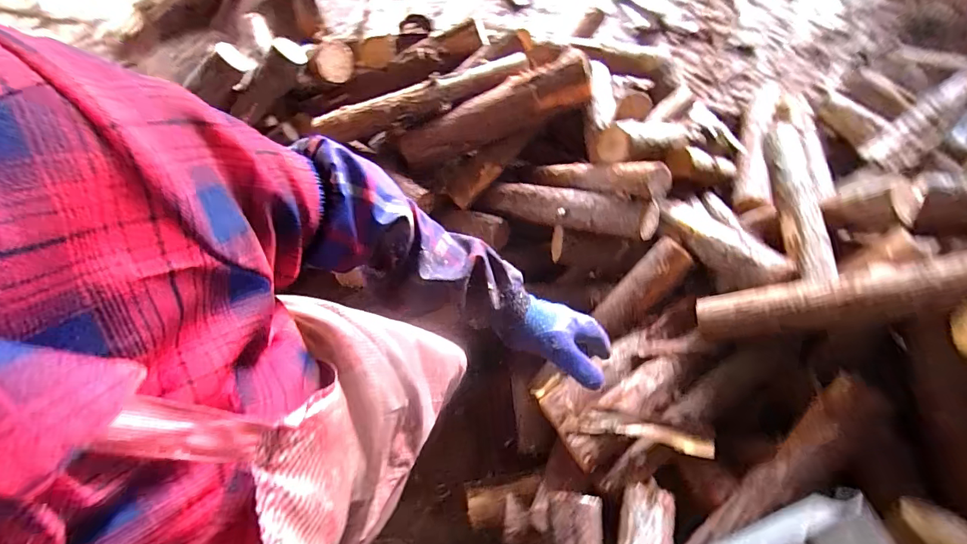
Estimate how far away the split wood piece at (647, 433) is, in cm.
88.4
